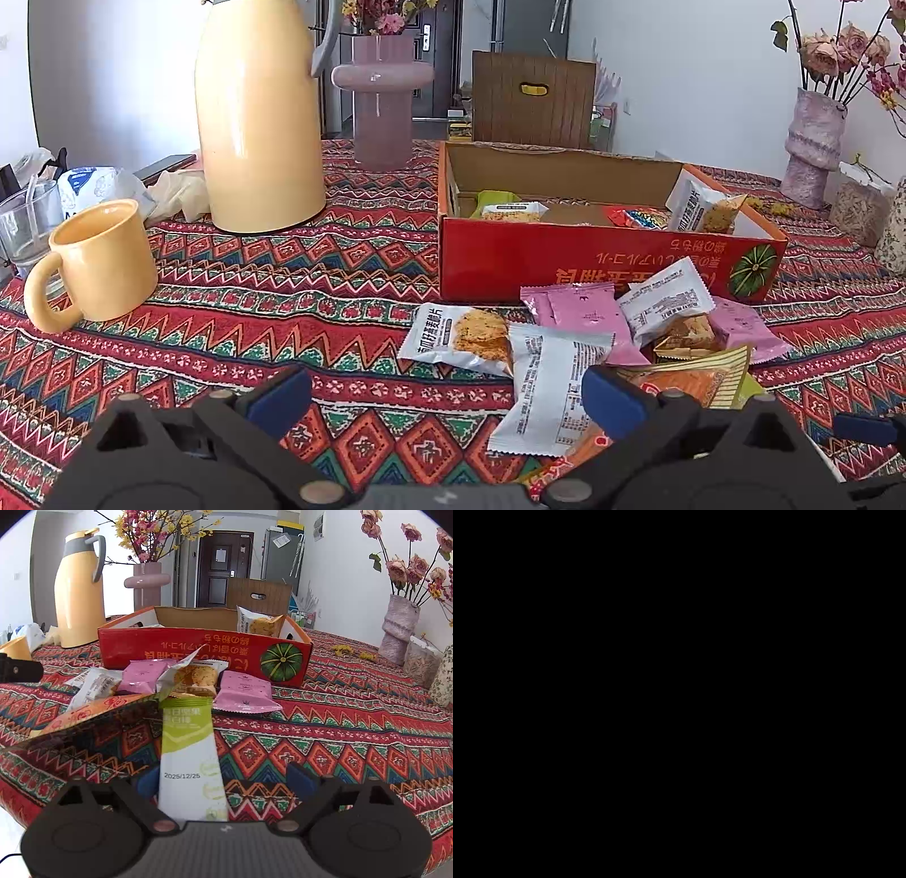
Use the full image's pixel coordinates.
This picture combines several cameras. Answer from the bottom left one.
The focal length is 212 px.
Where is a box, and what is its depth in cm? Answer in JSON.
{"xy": [184, 648], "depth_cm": 27.5}
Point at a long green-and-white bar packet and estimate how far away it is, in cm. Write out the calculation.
Location: (189, 750)
Edges: (161, 758), (218, 758)
Span in pixels = 218 - 161 = 57 px
Real span ≈ 3.8 cm
Distance = focal length × real span / span in pixels = 212 × 3.8 / 57 = 14.1 cm
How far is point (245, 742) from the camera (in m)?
0.196
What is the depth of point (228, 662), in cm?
27.9
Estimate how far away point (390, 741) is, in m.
0.206
